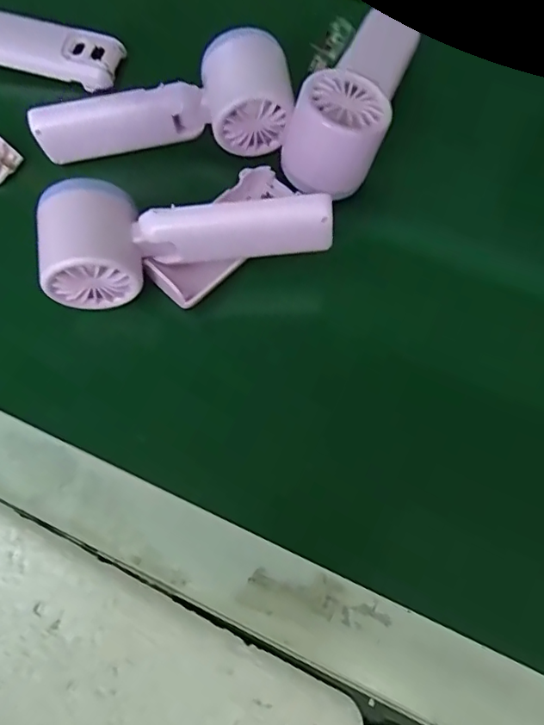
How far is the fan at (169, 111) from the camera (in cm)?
34.4
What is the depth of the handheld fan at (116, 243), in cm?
30.3
